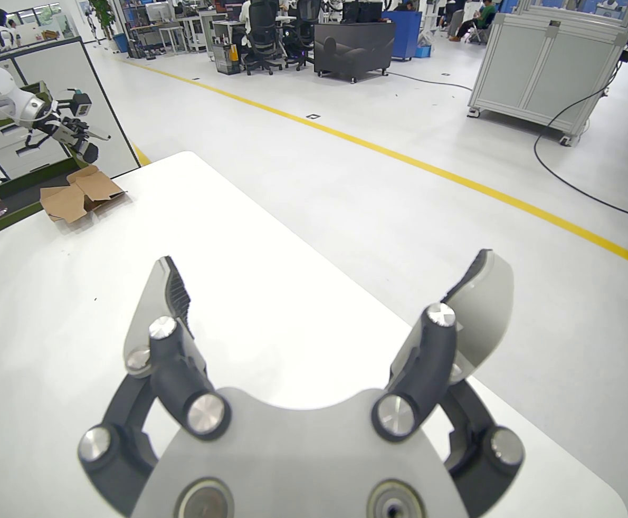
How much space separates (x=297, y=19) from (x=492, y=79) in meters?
1.917

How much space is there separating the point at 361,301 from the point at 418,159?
1741 mm

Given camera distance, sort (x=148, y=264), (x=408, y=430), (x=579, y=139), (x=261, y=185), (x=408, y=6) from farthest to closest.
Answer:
1. (x=408, y=6)
2. (x=579, y=139)
3. (x=261, y=185)
4. (x=148, y=264)
5. (x=408, y=430)

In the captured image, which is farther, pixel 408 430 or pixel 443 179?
pixel 443 179

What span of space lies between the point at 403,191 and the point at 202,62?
2.723 m

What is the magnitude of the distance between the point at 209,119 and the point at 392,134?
149.6 centimetres

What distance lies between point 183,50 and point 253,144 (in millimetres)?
1946

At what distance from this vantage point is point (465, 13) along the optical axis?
3.830 meters

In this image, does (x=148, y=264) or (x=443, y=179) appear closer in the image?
(x=148, y=264)

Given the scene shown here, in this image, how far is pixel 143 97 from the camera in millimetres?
1974

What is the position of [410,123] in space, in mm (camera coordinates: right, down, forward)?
(887, -1249, 2138)

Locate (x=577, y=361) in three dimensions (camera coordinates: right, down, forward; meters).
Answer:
(0.972, 0.387, 0.857)

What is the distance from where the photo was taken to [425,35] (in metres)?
3.335

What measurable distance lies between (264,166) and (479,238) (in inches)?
54.69

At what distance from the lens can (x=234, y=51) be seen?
2.120m

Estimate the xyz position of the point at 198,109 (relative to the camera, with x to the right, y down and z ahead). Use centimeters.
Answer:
(-94.5, -122.6, 191.4)

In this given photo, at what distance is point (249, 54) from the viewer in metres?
2.182

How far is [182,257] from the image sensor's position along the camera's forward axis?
43.3 cm

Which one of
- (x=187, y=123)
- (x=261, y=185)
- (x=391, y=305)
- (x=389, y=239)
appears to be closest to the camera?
(x=391, y=305)

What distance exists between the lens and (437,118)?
87.61 inches

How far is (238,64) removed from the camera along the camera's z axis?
2.236 m

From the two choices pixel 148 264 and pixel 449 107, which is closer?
pixel 148 264

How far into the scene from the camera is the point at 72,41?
0.898 metres
